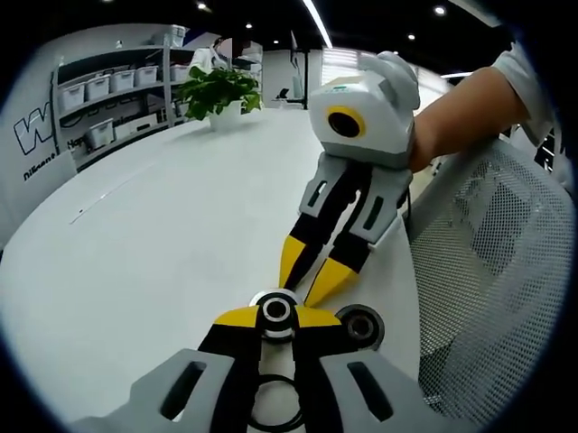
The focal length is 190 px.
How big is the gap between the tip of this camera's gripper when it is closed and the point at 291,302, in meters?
0.015

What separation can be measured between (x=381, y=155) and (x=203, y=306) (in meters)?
0.184

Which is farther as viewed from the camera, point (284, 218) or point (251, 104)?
point (251, 104)

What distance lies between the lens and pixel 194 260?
181mm

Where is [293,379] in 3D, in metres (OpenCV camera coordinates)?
(0.005, 0.107, 0.097)

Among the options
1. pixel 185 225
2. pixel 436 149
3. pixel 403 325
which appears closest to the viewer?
pixel 403 325

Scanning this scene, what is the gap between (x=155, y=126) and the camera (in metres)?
1.756

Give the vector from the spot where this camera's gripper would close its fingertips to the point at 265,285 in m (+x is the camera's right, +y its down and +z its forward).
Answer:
(-0.022, -0.001, 0.047)

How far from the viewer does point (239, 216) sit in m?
0.243

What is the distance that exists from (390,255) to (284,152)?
35.7 cm

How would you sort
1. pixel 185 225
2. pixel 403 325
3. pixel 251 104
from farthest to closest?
pixel 251 104 > pixel 185 225 > pixel 403 325

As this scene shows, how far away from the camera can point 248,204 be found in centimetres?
26.5

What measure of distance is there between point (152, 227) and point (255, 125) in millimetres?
719

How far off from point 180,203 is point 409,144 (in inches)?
11.85

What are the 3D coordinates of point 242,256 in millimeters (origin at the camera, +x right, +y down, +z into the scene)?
(-44, 36, 189)

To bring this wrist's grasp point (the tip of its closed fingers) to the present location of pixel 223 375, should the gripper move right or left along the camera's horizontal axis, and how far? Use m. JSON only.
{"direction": "left", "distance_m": 0.024}

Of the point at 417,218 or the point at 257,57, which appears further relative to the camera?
the point at 257,57

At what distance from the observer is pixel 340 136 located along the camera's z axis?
0.406 feet

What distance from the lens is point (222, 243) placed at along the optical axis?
0.203m

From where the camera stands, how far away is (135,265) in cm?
16.6

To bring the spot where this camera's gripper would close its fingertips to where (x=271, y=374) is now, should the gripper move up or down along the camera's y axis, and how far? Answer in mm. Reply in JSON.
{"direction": "down", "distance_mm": 46}

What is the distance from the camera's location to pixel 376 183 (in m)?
0.132

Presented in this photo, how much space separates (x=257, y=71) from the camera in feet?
11.041

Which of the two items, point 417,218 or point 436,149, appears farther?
point 417,218

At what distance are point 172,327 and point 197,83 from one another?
31.45 inches

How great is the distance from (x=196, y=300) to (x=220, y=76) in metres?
0.782

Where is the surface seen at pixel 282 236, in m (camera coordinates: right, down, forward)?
(-0.004, 0.018, 0.214)
